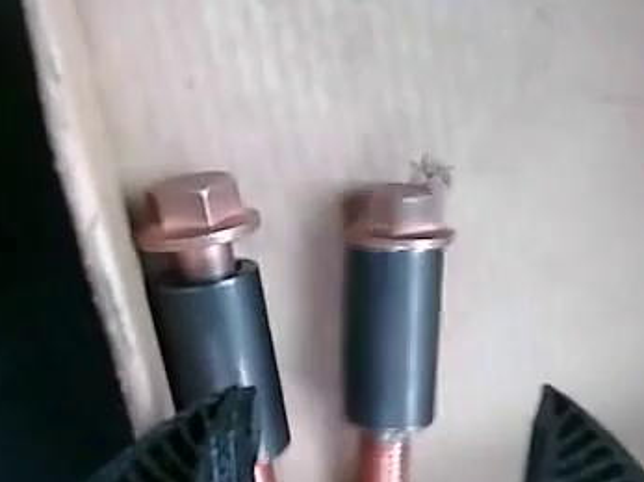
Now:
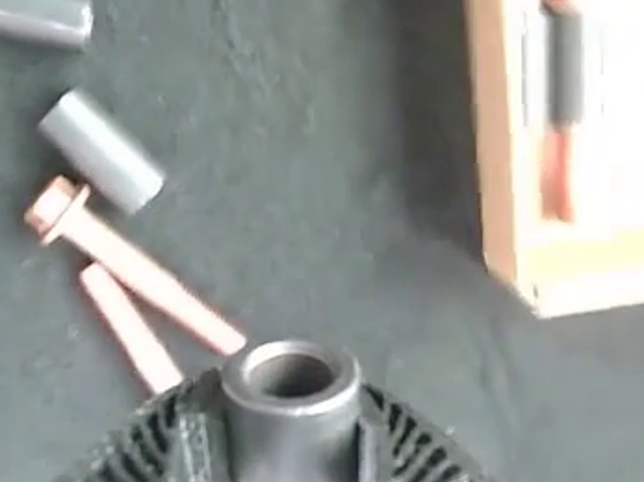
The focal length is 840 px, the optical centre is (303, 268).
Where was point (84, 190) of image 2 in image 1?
out of view
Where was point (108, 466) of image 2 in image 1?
on the gripper
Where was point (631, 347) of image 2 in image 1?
out of view
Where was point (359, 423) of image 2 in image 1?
moved
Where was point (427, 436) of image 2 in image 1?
on the gripper
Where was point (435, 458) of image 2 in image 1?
on the gripper
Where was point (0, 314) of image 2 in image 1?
out of view
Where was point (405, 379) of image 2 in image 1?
out of view
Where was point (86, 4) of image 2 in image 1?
out of view
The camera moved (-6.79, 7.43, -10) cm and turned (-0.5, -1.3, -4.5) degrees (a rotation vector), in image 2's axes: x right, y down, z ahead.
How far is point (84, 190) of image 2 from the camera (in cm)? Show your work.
Same point in image 1: out of view, so can't triangulate
Depth ≈ 24.3 cm
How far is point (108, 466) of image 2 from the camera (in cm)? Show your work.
Same point in image 1: it moves with the camera, so can't triangulate
Depth ≈ 10.6 cm
